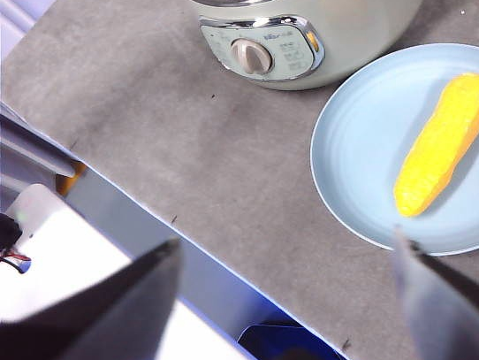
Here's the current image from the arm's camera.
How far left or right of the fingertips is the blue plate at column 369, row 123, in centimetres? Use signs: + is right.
+7.8
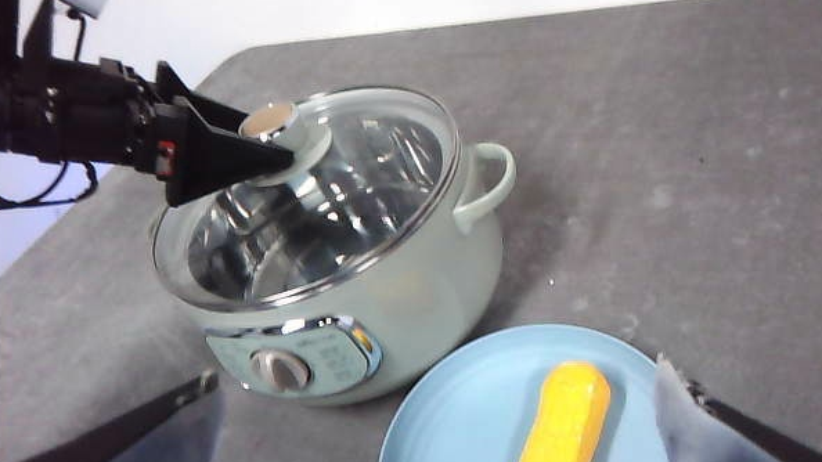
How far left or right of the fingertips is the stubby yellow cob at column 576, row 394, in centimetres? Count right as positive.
+8.1
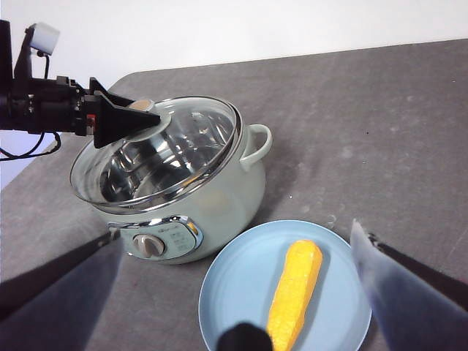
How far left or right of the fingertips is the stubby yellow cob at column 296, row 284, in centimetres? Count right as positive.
+6.3
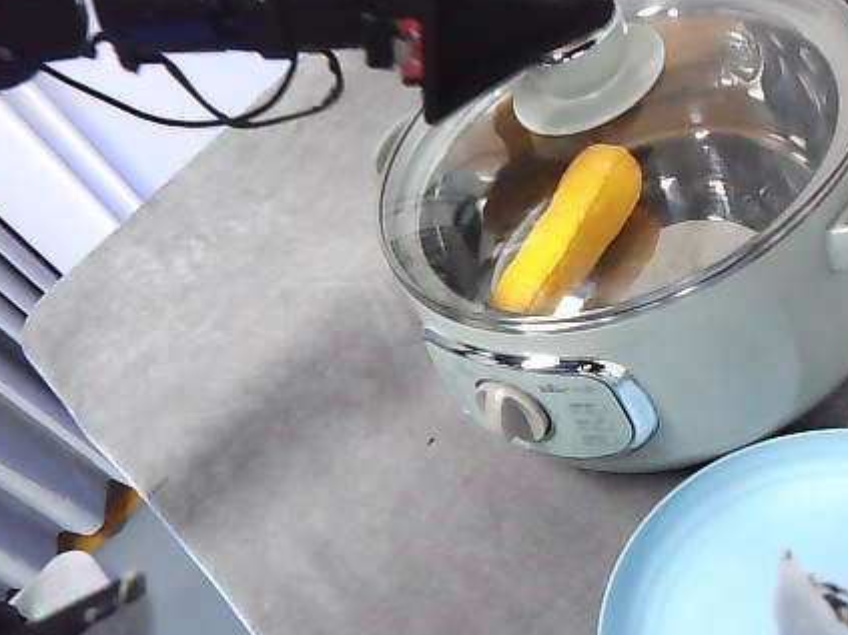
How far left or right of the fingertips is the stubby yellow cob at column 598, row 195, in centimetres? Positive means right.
+6.8
